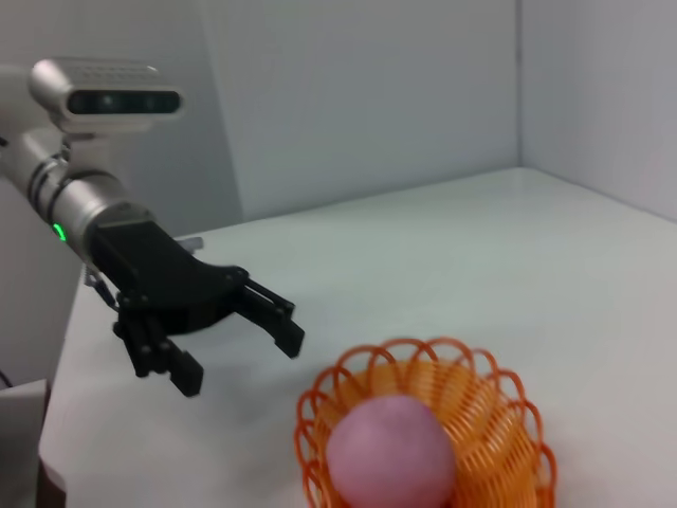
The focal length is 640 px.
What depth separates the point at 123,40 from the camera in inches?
33.87

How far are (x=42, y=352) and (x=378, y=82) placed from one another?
0.69m

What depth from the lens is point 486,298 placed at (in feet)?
1.83

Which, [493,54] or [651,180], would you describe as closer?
[651,180]

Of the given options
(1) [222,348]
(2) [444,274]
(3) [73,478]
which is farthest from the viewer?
(2) [444,274]

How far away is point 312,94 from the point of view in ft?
2.73

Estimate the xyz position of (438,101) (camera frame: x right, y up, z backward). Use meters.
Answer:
(0.127, 0.210, -0.873)

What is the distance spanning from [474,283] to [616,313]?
0.417 feet

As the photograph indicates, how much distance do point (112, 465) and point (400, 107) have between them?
604 millimetres

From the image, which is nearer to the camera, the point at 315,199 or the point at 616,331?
the point at 616,331

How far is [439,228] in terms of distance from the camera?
0.74 metres

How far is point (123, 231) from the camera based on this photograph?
0.42m

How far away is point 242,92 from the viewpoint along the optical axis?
814 millimetres

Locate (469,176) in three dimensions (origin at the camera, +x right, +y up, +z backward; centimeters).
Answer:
(17.7, 11.3, -91.6)

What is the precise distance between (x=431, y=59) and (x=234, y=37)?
25.7 centimetres

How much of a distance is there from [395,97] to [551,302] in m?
0.42

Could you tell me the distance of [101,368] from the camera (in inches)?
20.93

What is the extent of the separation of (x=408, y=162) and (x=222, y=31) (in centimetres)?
29.9

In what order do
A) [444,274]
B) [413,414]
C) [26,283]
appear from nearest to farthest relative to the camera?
1. [413,414]
2. [444,274]
3. [26,283]

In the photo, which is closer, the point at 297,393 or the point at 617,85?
the point at 297,393

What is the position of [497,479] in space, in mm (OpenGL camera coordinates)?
(79, -117, -335)

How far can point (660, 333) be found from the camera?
472 mm

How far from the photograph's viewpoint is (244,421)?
0.44 m
